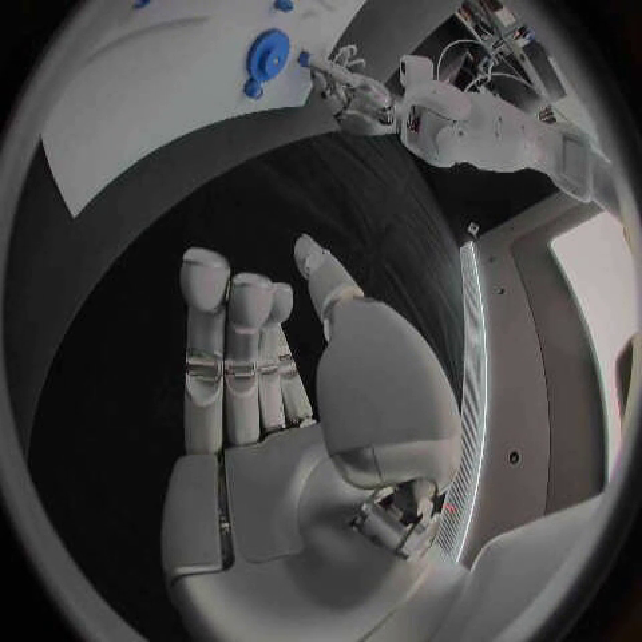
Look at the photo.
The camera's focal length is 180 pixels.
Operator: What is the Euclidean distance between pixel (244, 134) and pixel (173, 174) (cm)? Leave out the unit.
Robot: 13.3
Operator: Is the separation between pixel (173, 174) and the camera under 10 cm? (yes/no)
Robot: No
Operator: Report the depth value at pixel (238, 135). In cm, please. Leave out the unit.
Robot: 22.5
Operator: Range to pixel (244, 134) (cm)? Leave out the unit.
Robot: 23.2
